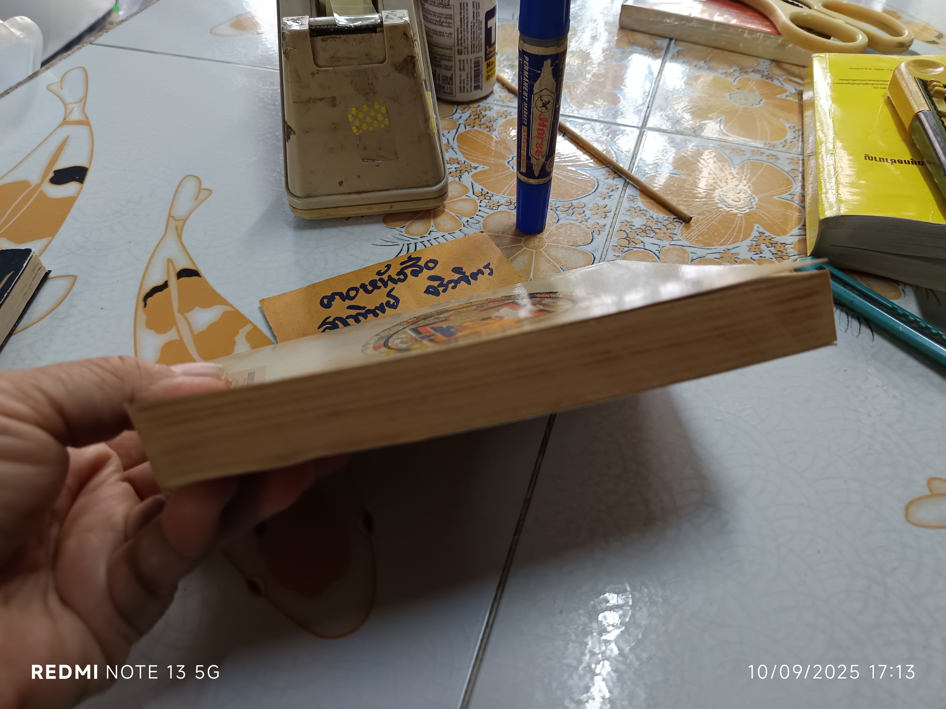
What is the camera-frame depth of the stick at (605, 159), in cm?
39.4
